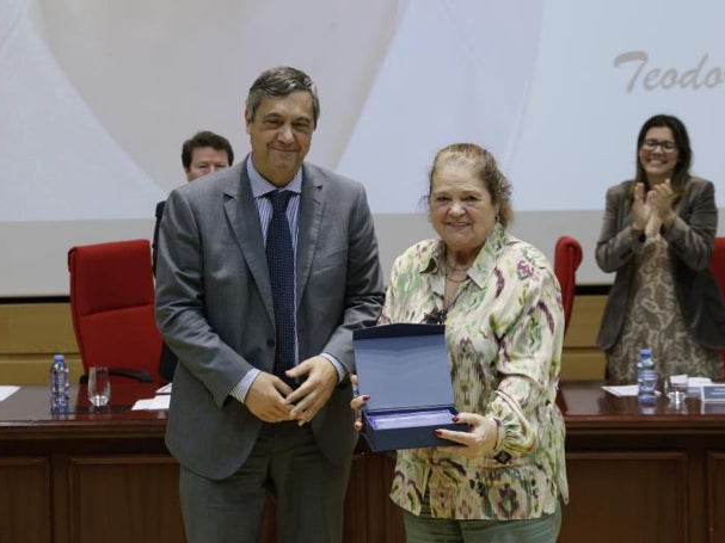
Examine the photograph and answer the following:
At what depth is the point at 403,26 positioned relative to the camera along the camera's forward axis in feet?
14.7

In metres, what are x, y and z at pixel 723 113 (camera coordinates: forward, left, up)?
(4.41, -1.60, 0.70)

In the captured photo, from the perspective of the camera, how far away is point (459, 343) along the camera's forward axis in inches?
73.1

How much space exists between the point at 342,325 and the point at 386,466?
2.70 ft

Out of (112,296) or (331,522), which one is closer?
(331,522)

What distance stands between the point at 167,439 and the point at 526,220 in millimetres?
2711

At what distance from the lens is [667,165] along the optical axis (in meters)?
3.62

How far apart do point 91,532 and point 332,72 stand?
8.04 feet

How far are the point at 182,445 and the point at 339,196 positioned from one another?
649 mm

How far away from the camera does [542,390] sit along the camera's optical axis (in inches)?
71.7

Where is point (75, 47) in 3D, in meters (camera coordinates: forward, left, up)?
(4.61, 1.33, 1.04)

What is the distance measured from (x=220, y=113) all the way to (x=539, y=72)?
1.47 metres

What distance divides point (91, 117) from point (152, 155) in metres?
0.33

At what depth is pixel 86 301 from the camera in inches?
142

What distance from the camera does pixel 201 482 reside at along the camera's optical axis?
2.13 metres

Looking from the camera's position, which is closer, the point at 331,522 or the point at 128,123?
the point at 331,522

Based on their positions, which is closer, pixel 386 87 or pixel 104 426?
pixel 104 426

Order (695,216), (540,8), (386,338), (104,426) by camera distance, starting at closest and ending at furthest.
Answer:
(386,338) < (104,426) < (695,216) < (540,8)

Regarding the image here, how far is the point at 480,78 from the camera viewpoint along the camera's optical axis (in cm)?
449

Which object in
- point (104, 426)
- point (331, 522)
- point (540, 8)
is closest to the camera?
point (331, 522)

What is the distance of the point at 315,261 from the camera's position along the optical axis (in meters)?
2.16

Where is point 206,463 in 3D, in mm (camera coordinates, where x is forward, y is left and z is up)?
(2110, 332, -408)

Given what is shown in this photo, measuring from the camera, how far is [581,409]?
2.92m
